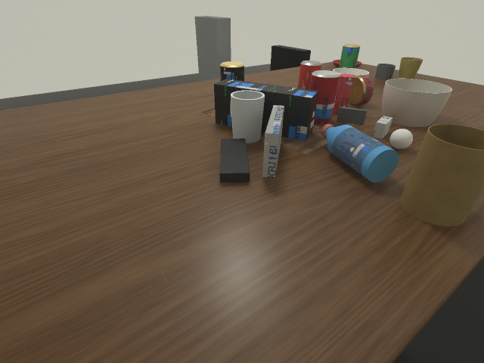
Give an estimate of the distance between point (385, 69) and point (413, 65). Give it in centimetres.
9.6

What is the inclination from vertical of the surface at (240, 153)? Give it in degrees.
90

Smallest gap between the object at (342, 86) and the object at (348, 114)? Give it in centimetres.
5.0

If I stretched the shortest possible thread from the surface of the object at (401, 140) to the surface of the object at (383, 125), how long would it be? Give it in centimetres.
2.7

